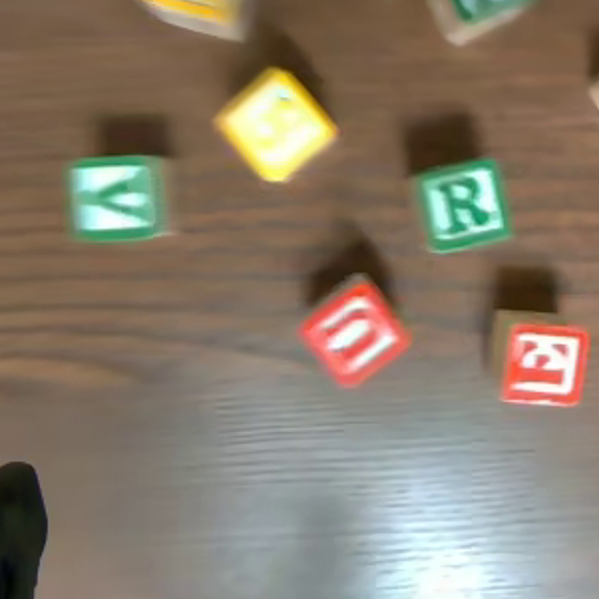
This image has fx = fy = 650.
How wide must the gripper open to fit around the green block at pixel 460,194, in cm? Answer in JSON.

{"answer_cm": 3.1}

would the yellow-faced cube at pixel 275,124 be more than 5 centimetres across
Answer in JSON.

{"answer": false}

Find the depth of the yellow-faced cube at pixel 275,124. In cm, please. Answer in JSON.

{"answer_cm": 23.3}

